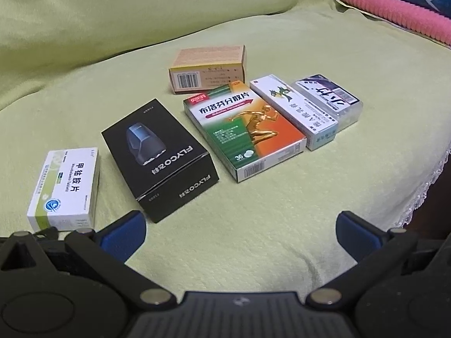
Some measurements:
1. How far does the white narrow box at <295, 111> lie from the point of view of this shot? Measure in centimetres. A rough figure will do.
about 33cm
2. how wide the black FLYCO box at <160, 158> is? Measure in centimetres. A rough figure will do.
about 8cm
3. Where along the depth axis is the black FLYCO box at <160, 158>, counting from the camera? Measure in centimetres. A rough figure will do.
about 26cm
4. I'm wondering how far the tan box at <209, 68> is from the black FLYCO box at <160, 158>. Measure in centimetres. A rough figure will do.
about 18cm
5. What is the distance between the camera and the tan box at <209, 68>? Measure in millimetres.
about 395mm
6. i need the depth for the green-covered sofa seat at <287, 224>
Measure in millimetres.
about 259mm
